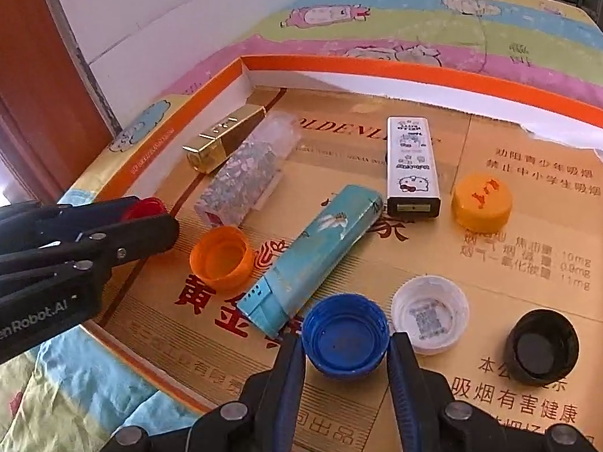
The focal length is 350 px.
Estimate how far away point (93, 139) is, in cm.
26.1
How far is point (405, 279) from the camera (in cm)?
15.2
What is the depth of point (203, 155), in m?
0.193
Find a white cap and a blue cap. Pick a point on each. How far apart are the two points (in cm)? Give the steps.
White cap: pixel (428, 314), depth ~ 13.7 cm
Blue cap: pixel (344, 334), depth ~ 12.7 cm
Difference across the image ~ 3.4 cm
Depth difference = 13.7 - 12.7 = 1.0 cm
Straight-line distance = sqrt(difference across the image**2 + depth difference**2) = sqrt(3.4**2 + 1.0**2) = 3.5 cm
